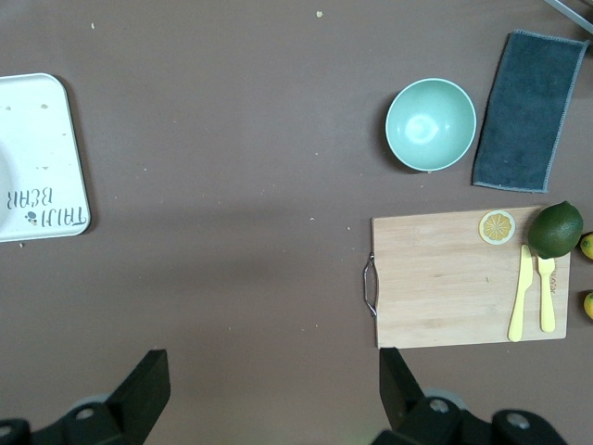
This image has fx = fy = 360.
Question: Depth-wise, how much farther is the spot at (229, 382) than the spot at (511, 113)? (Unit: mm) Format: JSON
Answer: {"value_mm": 99}

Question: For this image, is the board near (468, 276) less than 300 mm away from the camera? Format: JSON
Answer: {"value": false}

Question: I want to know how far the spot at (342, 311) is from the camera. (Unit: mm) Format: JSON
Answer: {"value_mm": 635}

